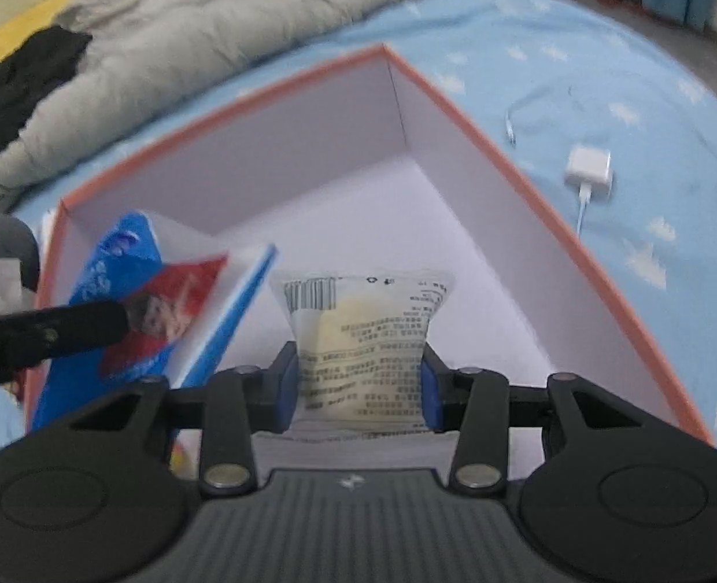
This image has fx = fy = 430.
The 3D distance between the point at x=351, y=388 and the point at x=233, y=397 comes to 5.6 centimeters.
The distance between the lens and the point at x=128, y=324 is 14.6 centimeters.
Measured point to point, the point at x=630, y=294 and the point at x=485, y=441 are 27.3 centimeters apart.
The point at x=233, y=397 appears at a camera distance of 8.3 centimeters.
Of the point at x=485, y=441 and the point at x=630, y=294, the one sitting further away is the point at x=630, y=294.
Of the point at x=481, y=502 and the point at x=561, y=131, the one in front from the camera's view is the point at x=481, y=502.
